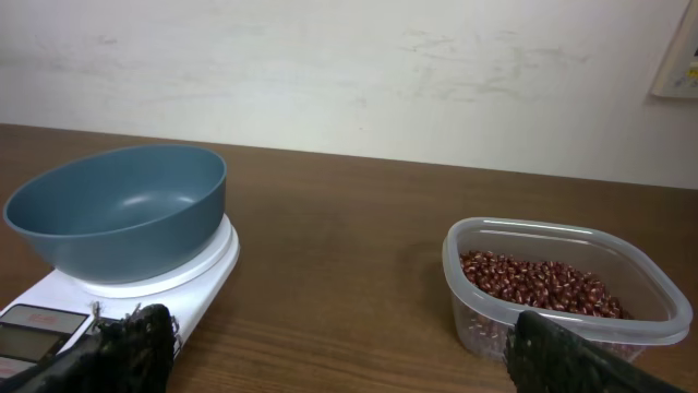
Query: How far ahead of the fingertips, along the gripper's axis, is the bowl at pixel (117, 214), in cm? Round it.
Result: 25
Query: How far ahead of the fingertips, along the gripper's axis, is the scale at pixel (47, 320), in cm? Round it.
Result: 14
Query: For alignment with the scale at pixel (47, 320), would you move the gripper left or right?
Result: left
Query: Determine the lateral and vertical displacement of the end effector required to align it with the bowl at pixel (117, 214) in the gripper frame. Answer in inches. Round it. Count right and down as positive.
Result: -9, 4
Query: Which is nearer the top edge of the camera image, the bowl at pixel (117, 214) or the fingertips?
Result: the bowl at pixel (117, 214)
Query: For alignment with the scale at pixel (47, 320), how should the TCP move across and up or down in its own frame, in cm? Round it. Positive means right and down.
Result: -24, 13
